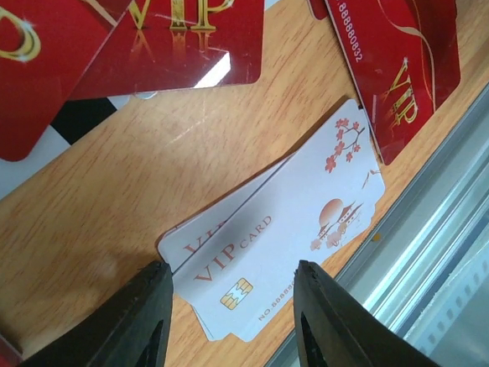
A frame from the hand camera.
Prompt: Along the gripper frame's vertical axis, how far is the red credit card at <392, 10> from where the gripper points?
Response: 70 mm up.

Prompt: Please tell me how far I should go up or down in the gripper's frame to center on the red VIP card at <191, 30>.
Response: 67 mm up.

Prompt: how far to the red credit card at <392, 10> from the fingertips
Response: 99 mm.

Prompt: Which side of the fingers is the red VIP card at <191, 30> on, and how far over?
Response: 10 mm to the left.

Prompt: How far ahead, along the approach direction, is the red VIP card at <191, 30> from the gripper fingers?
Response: 10 mm.

